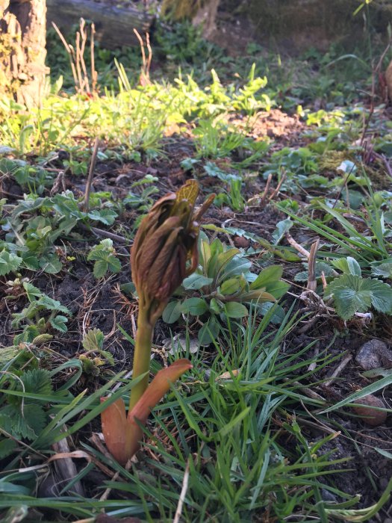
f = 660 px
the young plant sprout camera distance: 378 millimeters.
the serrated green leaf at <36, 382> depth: 451 millimeters.
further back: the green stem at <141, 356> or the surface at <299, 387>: The surface at <299, 387>.
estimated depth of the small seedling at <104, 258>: 572 millimeters.
